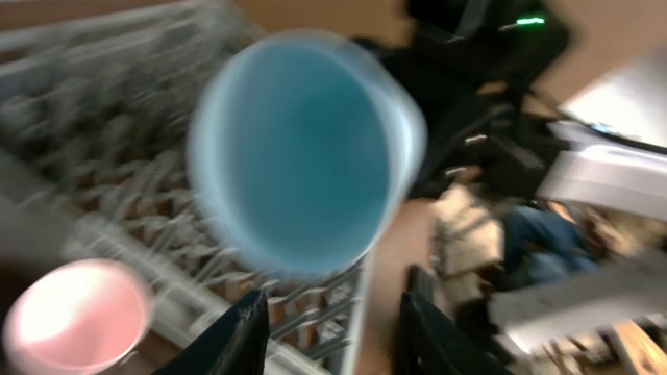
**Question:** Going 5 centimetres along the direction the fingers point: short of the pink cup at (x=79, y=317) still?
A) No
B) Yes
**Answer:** B

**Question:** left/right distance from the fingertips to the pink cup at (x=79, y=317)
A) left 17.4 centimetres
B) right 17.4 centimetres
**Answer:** A

